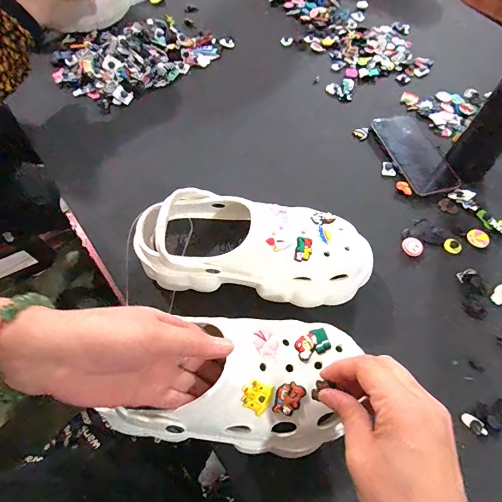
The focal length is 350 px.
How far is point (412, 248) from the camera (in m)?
0.47
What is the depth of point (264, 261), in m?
0.35
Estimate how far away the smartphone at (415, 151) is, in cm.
55.6
